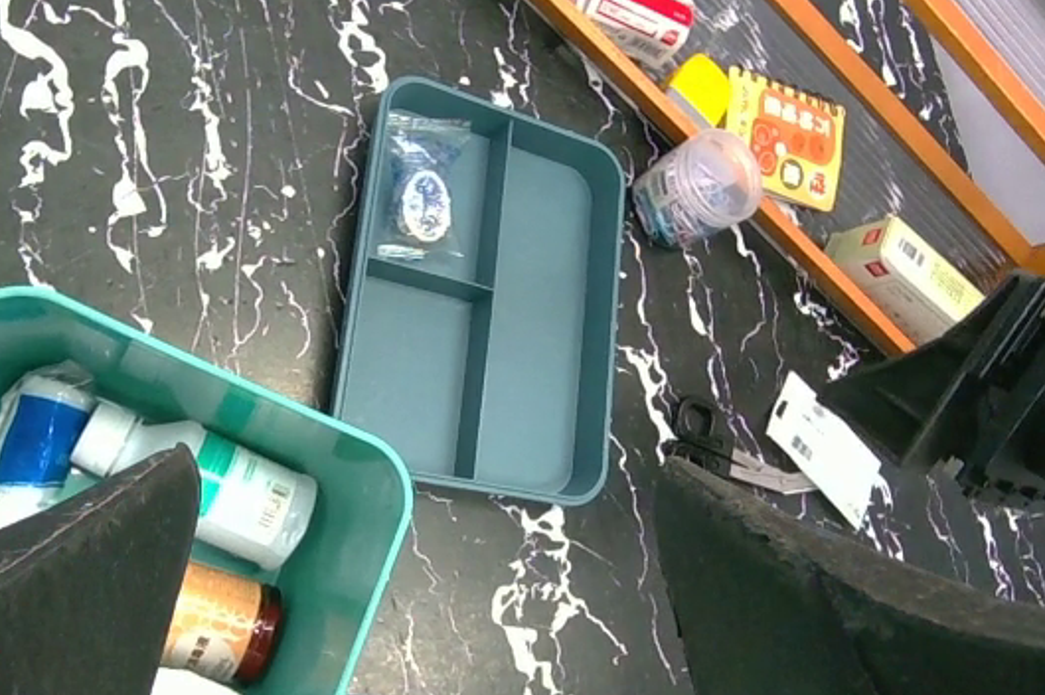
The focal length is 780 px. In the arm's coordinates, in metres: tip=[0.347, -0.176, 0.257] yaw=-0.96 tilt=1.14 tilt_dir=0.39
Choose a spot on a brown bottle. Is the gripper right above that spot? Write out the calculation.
Brown bottle: pixel (228, 617)
Spot straight below the gripper: (229, 509)
Error right in the image ≈ 0.003 m
Error up in the image ≈ -0.043 m
Image right, in the arm's axes = (cos(yaw), sin(yaw)) = (cos(-0.96), sin(-0.96)) = (0.574, -0.819)
Image up, in the arm's axes = (-sin(yaw), cos(yaw)) = (0.819, 0.574)
Move = error right · image right + error up · image up = 0.003 · (0.574, -0.819) + (-0.043) · (0.819, 0.574) = (-0.033, -0.027) m
New position = tip + move = (0.347, -0.176) + (-0.033, -0.027) = (0.314, -0.203) m
Length of the move = √((-0.033)² + (-0.027)²) = 0.043 m
Lined up (within 0.02 m)? 0.043 ≥ 0.02, so no
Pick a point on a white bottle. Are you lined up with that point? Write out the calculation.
White bottle: pixel (257, 502)
Spot straight below the gripper: (229, 509)
Error right in the image ≈ 0.011 m
Error up in the image ≈ 0.003 m
Image right, in the arm's axes = (cos(yaw), sin(yaw)) = (cos(-0.96), sin(-0.96)) = (0.574, -0.819)
Image up, in the arm's axes = (-sin(yaw), cos(yaw)) = (0.819, 0.574)
Move = error right · image right + error up · image up = 0.011 · (0.574, -0.819) + 0.003 · (0.819, 0.574) = (0.009, -0.007) m
New position = tip + move = (0.347, -0.176) + (0.009, -0.007) = (0.356, -0.183) m
Length of the move = √(0.009² + (-0.007)²) = 0.011 m
Lined up (within 0.02 m)? 0.011 < 0.02, so yes
